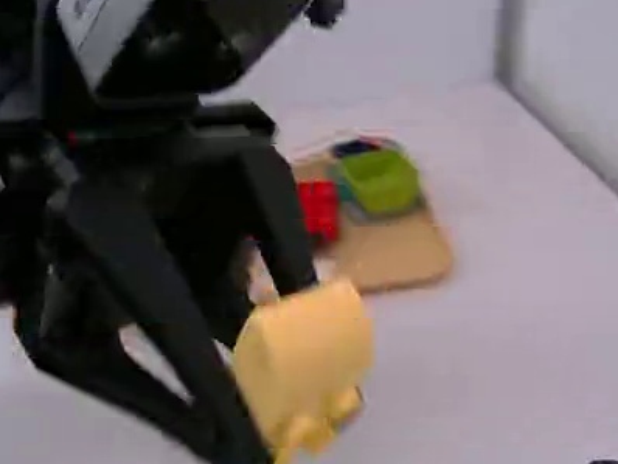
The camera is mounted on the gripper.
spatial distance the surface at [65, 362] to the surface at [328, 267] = 0.376 m
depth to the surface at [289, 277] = 0.170 m
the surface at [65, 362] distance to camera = 0.169 m
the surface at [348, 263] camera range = 0.550 m
